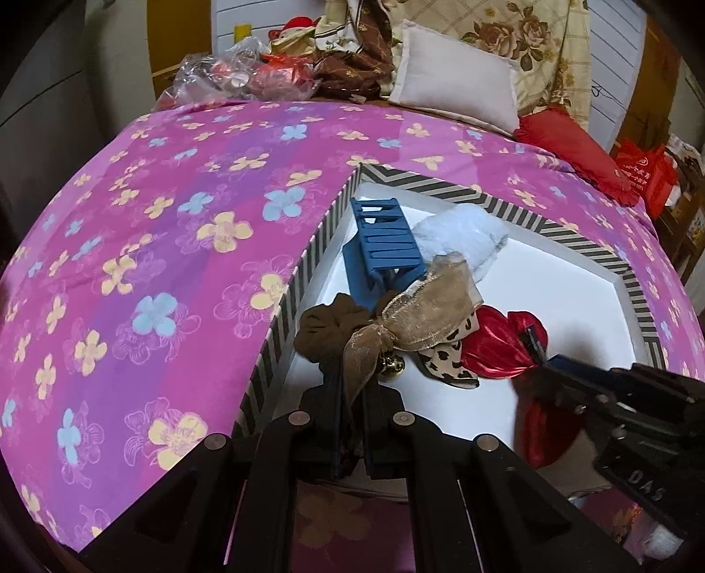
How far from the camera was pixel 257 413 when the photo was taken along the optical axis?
10.7 centimetres

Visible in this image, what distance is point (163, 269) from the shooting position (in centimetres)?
17.7

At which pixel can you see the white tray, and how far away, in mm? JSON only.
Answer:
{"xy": [550, 282], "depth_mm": 200}

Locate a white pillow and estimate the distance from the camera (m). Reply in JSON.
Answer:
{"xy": [458, 83], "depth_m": 0.551}

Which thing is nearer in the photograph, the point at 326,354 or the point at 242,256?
the point at 326,354

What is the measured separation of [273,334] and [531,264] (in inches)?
8.89

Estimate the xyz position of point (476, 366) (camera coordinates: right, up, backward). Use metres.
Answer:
(0.070, -0.040, -0.139)

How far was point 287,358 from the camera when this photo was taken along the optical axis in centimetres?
13.6

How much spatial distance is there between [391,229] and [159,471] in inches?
7.52

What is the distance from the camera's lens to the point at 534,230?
212 millimetres

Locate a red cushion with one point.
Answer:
[573,141]

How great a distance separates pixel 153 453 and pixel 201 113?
2.035ft

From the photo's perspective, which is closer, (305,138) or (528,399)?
(528,399)

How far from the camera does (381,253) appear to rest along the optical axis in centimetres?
13.3

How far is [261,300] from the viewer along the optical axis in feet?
0.559

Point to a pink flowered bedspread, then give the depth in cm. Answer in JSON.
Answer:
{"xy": [154, 264], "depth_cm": 17.9}

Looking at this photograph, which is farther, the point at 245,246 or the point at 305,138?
the point at 305,138

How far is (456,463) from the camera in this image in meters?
0.060

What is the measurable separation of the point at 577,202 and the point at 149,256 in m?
0.604

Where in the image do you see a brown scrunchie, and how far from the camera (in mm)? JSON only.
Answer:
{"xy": [331, 326], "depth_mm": 126}

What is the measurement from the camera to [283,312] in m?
0.126

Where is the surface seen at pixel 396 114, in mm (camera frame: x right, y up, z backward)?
(86, 357, -441)
